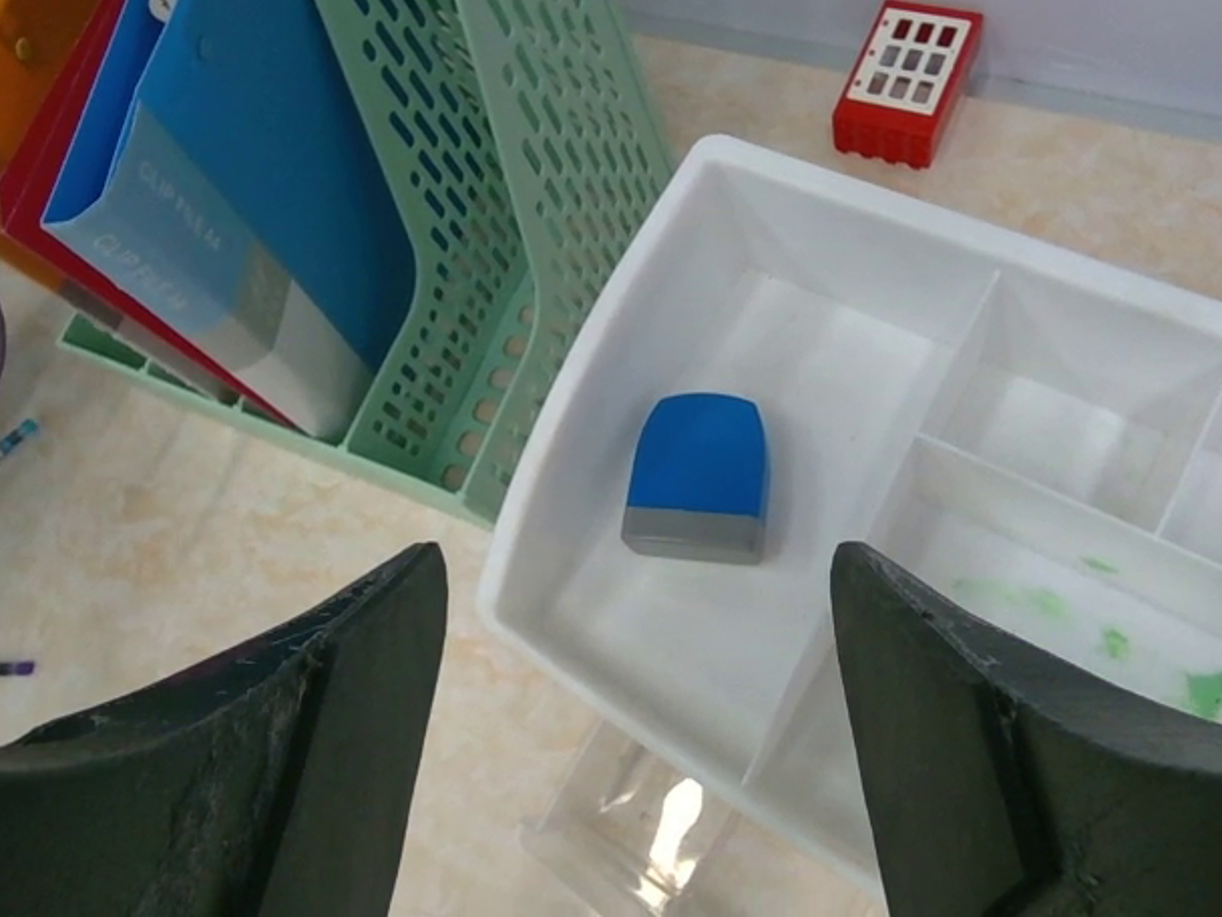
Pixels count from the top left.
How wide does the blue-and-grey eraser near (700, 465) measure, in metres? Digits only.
0.043
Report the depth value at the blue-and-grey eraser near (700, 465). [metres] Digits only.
0.277
